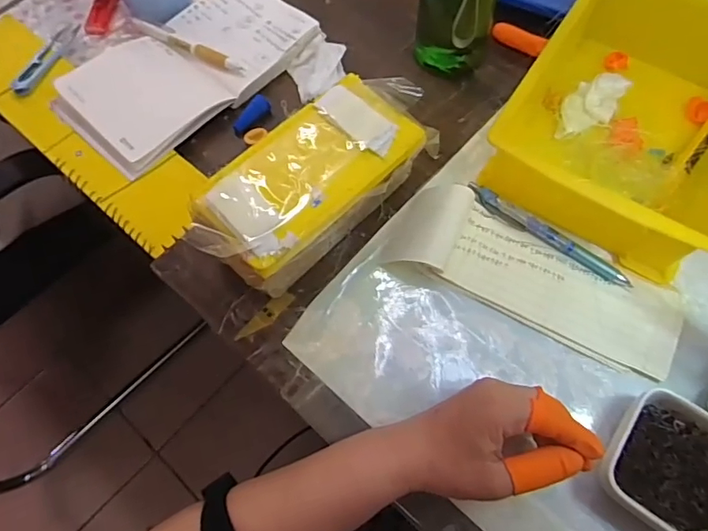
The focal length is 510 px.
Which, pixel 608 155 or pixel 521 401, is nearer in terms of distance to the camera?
pixel 521 401

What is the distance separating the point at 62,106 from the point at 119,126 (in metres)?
0.076

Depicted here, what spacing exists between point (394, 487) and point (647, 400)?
17.8 cm

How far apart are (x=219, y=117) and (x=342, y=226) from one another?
177mm

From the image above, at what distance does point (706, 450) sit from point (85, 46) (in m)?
0.645

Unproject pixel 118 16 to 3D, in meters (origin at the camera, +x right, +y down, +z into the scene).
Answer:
(-0.254, -0.270, 0.554)

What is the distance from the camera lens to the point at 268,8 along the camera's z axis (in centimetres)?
52.5

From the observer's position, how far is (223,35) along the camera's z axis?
20.23 inches

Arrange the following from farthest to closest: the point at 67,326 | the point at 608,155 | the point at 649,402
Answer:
the point at 67,326 → the point at 608,155 → the point at 649,402

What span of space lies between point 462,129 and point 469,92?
0.043 metres

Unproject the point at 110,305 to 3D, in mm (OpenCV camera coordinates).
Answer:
(-545, 90, 1160)

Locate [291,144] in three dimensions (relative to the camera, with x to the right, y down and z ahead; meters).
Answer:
(-0.044, -0.085, 0.359)

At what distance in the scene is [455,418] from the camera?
0.305 metres

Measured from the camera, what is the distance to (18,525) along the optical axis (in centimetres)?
98.4

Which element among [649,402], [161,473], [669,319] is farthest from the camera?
[161,473]

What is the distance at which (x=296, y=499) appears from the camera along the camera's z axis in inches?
11.88

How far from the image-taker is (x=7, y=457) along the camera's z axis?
1.031m

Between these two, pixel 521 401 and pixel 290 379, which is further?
pixel 290 379

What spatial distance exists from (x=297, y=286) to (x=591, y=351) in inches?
8.92

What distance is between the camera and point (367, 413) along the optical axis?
1.199 feet

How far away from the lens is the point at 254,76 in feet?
1.616

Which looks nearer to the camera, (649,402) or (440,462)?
(440,462)

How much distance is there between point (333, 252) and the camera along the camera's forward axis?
0.416m
